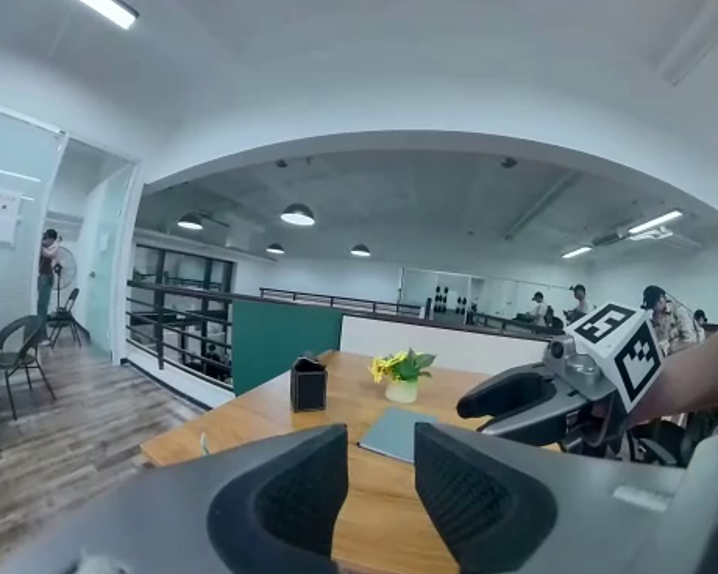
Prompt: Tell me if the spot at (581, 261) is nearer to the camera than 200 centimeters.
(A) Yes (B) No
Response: (B)

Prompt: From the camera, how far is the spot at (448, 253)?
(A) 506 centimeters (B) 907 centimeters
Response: (A)

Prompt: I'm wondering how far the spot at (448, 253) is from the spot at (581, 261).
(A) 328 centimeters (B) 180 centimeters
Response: (A)

